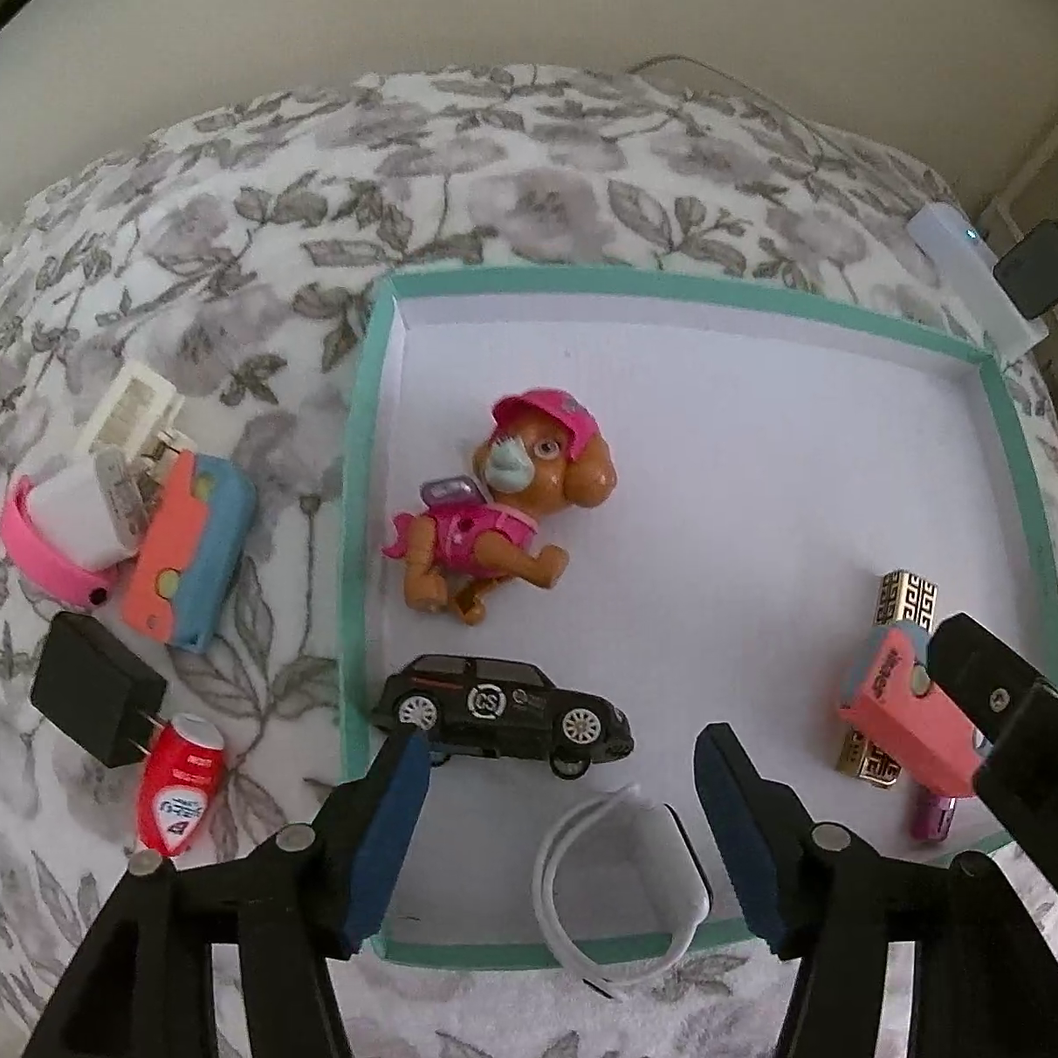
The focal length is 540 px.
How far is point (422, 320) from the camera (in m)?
0.188
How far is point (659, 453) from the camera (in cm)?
18.9
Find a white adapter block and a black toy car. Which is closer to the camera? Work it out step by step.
White adapter block: pixel (941, 230), depth ≈ 21.6 cm
Black toy car: pixel (480, 707), depth ≈ 14.0 cm
Compare the depths: 14.0 < 21.6
Closer: black toy car
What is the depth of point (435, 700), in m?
0.139
